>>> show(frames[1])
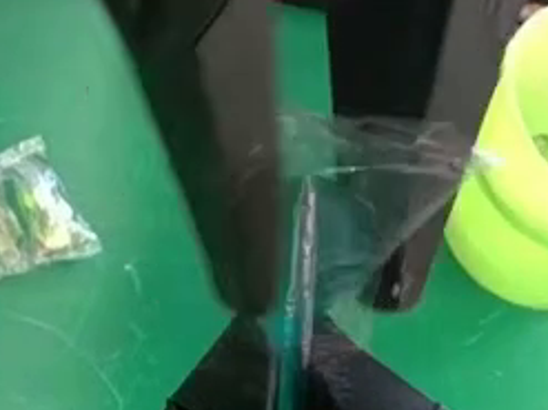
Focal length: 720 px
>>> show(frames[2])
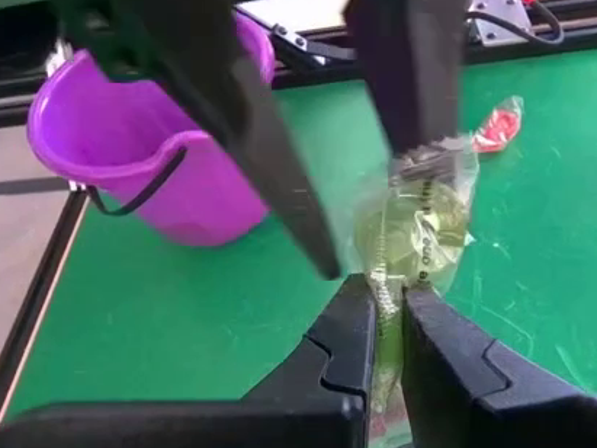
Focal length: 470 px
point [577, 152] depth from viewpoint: 0.37 metres
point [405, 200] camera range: 0.10 metres
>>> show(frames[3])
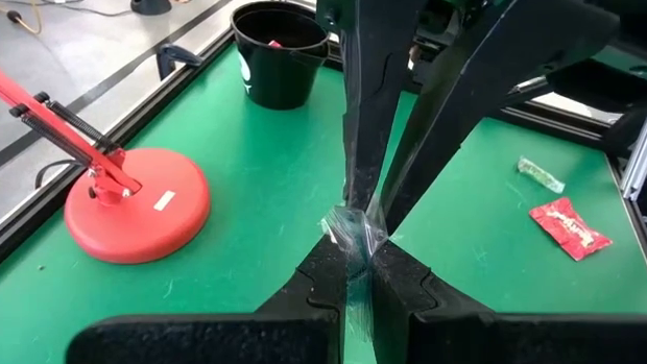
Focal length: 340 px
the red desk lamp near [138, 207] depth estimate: 0.36 metres
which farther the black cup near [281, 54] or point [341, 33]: The black cup near [281, 54]
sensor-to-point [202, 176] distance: 0.41 metres
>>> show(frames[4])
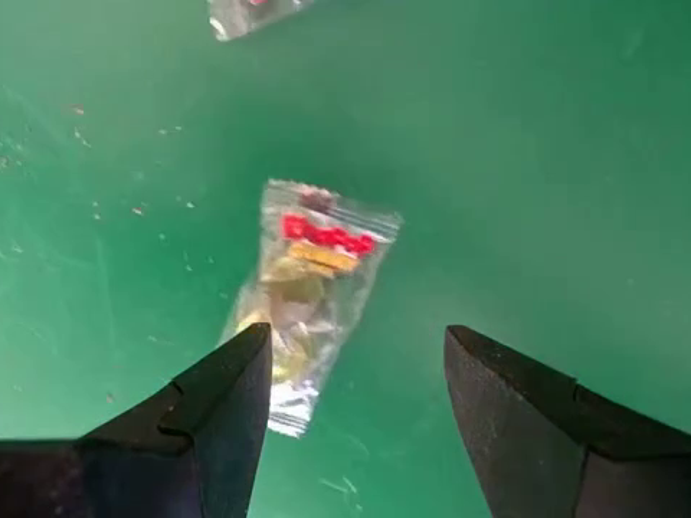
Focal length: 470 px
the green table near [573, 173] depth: 0.15 metres
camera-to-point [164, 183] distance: 0.13 metres
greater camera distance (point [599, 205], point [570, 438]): Point [599, 205]
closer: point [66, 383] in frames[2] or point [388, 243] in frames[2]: Point [388, 243] in frames[2]
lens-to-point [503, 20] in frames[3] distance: 0.09 metres
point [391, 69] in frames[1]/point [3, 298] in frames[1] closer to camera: Point [391, 69] in frames[1]
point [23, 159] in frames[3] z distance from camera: 1.40 metres
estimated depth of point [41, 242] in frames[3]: 0.35 metres
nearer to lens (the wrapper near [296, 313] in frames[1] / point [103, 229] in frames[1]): The wrapper near [296, 313] in frames[1]
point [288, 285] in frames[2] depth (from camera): 0.36 metres
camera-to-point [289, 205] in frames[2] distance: 0.10 metres
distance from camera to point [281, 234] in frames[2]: 0.39 metres
